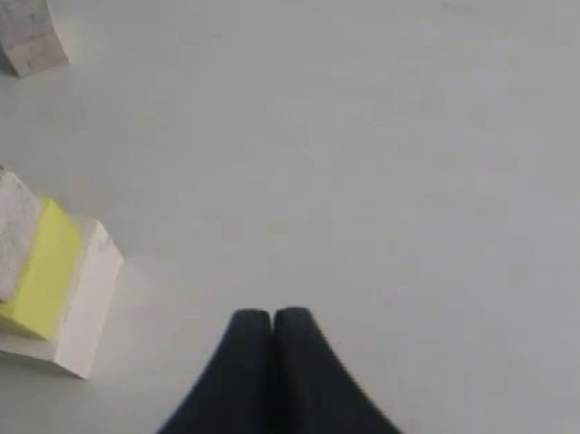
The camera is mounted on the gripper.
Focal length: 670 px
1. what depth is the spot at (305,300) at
roughly 45.8 centimetres
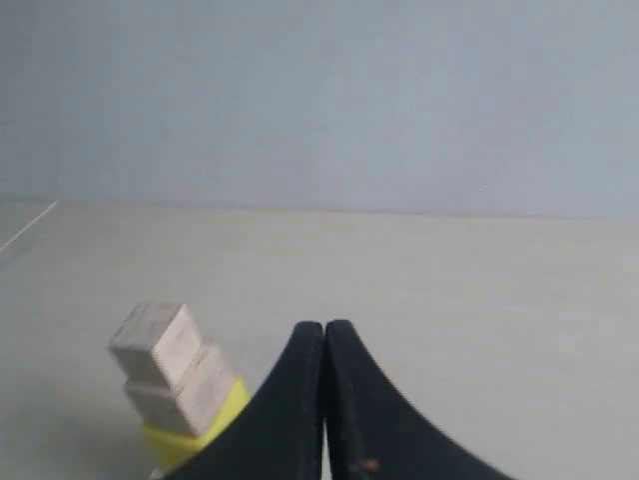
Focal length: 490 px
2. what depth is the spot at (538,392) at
roughly 48.1 centimetres
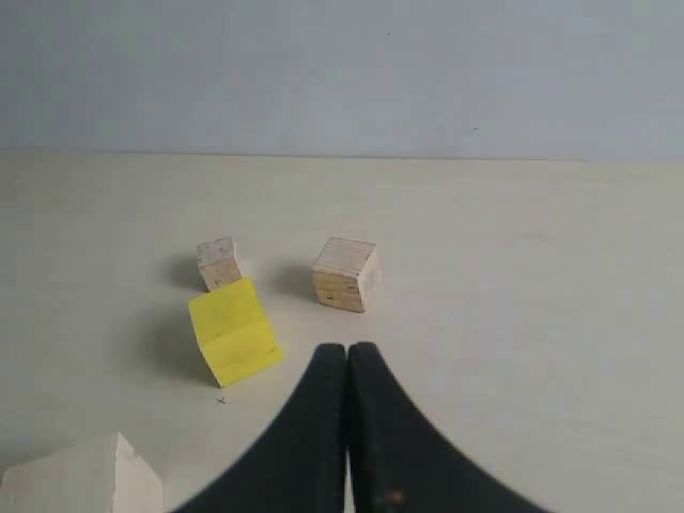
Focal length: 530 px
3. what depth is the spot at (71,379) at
roughly 51.2 centimetres
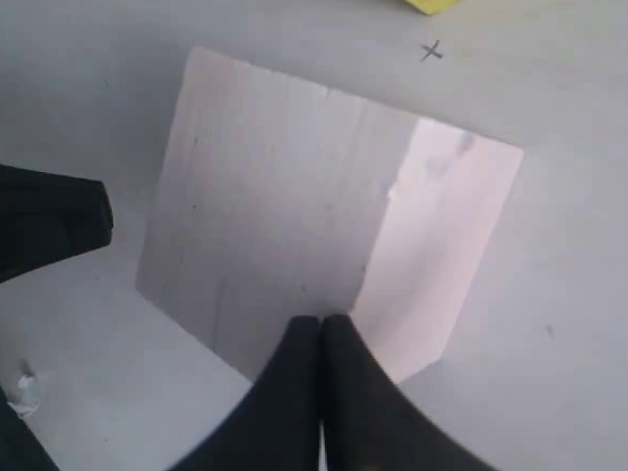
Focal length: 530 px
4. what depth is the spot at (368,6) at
roughly 20.9 centimetres
